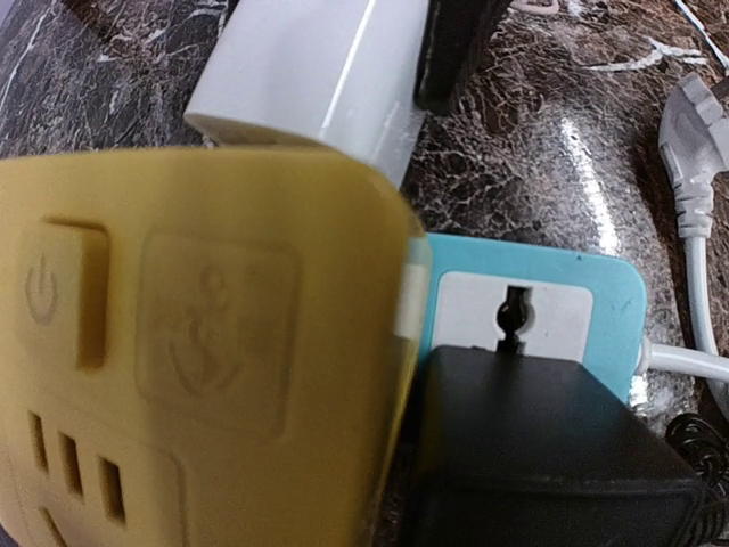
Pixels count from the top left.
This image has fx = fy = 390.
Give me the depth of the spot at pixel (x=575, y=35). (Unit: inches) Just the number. 4.6
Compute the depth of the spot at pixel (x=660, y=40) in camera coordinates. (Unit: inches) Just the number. 4.3
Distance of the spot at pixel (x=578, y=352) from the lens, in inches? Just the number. 3.4
